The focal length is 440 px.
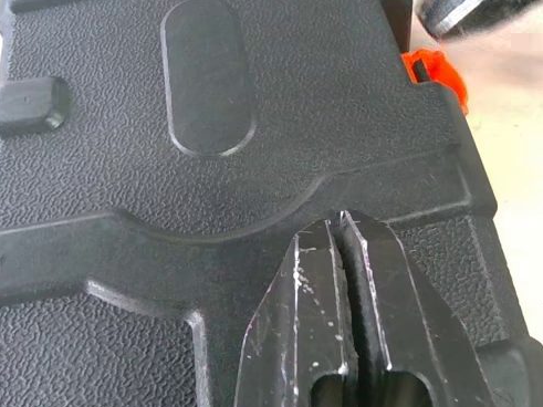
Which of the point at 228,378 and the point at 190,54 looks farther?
the point at 190,54

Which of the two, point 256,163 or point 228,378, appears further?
point 256,163

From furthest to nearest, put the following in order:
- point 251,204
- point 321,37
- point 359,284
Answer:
point 321,37 > point 251,204 > point 359,284

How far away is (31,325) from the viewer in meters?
0.102

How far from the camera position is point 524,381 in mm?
90

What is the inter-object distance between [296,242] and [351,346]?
0.139ft

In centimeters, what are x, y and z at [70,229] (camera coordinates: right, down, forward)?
(-5.0, 0.6, 11.1)

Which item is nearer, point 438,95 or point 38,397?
point 38,397

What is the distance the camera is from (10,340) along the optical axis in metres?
0.101

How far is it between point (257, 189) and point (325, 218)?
0.022 metres

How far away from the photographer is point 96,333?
0.100m

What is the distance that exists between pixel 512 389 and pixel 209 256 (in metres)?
0.074

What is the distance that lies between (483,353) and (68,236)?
0.334 ft

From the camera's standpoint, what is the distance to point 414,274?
0.081m

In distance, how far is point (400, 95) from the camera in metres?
0.125

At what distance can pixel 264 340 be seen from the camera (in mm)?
69

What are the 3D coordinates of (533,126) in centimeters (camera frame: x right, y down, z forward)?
(10.1, -3.0, 16.1)

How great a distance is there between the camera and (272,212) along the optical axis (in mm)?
110

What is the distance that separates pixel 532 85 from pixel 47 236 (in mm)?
180

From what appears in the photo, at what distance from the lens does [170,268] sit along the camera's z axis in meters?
0.103

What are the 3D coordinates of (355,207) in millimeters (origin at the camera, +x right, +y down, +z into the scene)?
(24, 1, 123)

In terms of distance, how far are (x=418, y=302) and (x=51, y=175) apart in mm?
102

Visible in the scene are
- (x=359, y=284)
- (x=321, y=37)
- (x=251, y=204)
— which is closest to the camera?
(x=359, y=284)
